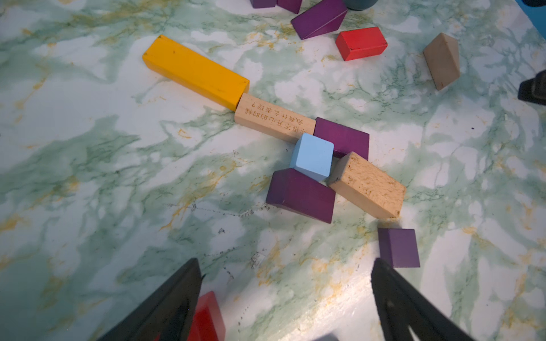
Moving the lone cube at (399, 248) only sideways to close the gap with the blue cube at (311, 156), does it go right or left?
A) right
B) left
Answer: B
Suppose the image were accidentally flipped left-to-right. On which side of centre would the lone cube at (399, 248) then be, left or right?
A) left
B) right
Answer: A
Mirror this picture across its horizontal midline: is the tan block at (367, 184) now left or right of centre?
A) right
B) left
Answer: A
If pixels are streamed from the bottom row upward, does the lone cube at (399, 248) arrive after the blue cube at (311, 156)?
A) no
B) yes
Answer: A
